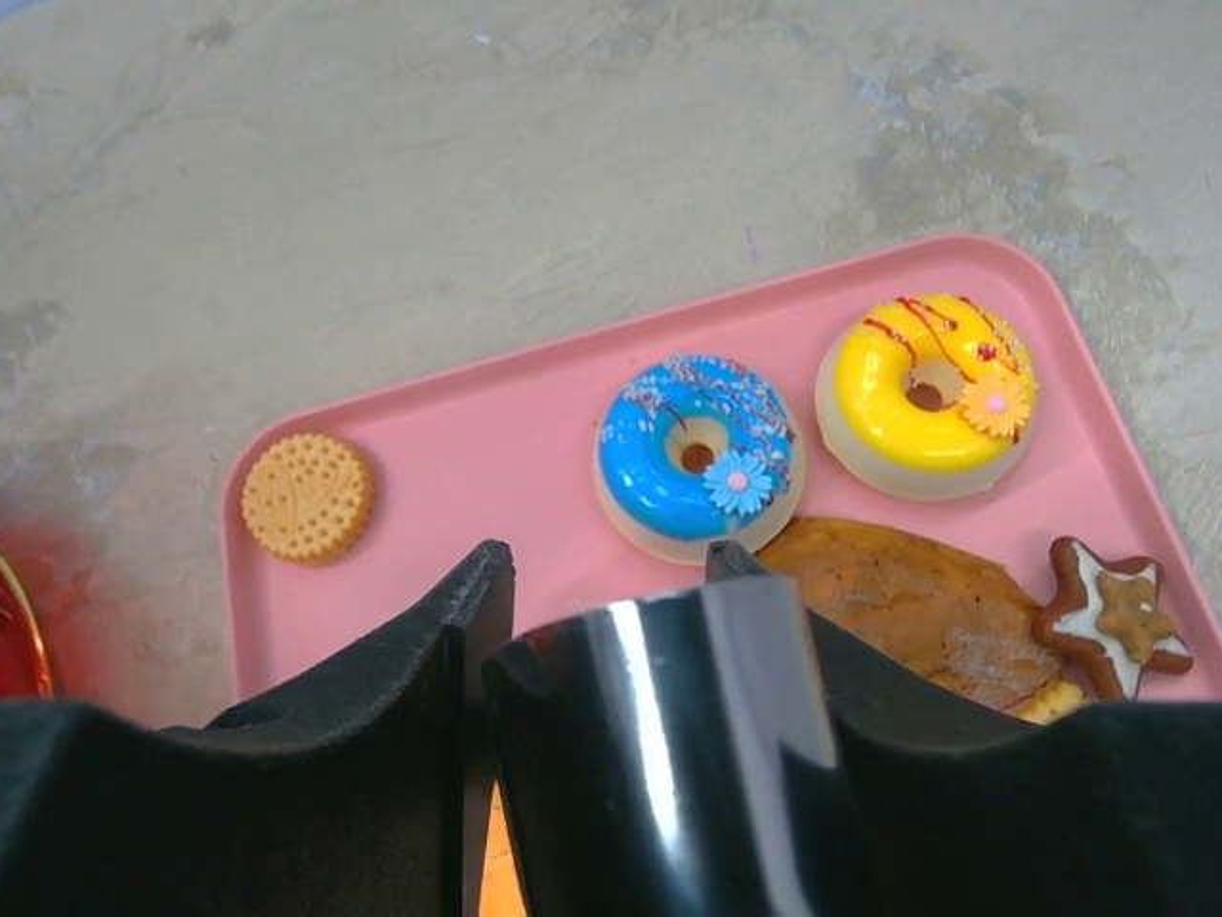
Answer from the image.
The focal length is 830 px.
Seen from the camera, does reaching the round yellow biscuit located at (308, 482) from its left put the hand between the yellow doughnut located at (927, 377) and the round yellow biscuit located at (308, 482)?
no

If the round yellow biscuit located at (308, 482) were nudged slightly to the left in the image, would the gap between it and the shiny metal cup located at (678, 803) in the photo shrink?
no

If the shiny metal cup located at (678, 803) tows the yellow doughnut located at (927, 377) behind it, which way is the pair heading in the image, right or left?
left

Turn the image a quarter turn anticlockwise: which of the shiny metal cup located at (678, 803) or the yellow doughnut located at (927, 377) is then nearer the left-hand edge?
the yellow doughnut

